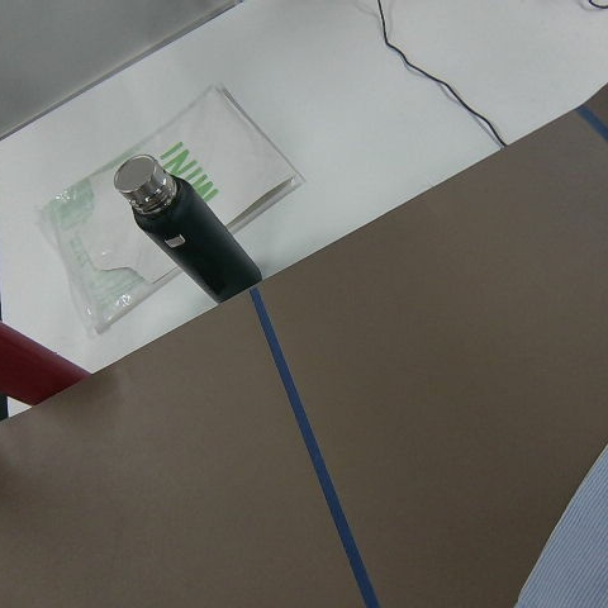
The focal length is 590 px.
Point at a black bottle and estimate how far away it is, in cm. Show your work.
Position in the image: (172, 214)
Edges: (164, 249), (207, 206)
Apparent span = √((207 − 164)² + (249 − 206)²) = 61 px
True span ≈ 6.5 cm
Distance from the camera = focal length × true span ÷ apparent span = 590 × 6.5 ÷ 61 = 62.9 cm
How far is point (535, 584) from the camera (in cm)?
43.1
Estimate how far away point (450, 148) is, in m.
0.79
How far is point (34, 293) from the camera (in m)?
0.88
